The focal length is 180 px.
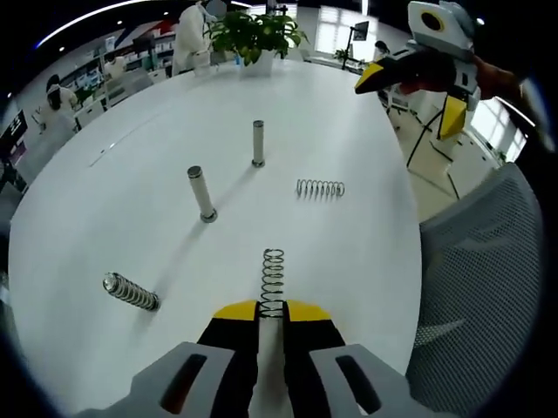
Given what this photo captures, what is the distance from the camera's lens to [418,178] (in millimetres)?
1611

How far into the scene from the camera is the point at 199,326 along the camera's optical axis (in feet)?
0.370

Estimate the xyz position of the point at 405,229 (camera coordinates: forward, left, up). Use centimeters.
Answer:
(17.8, -15.6, -1.4)

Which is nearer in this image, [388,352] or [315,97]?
[388,352]

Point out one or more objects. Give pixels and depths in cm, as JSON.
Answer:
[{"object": "spring", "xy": [272, 276], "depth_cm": 14.2}]

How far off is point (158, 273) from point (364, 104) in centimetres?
67.3

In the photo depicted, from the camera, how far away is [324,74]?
80.6cm

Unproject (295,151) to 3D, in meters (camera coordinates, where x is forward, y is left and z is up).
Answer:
(0.247, -0.029, 0.093)

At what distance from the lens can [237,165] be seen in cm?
22.2

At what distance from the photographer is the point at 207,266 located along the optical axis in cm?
14.3

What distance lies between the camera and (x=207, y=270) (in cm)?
14.1

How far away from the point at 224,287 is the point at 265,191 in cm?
10.9

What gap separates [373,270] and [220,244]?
0.465 ft

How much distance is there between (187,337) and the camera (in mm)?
106

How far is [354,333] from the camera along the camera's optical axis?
115mm

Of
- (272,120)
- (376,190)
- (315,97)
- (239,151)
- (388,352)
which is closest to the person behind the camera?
(388,352)

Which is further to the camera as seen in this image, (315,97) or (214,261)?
(315,97)

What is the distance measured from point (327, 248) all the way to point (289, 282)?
0.047 metres
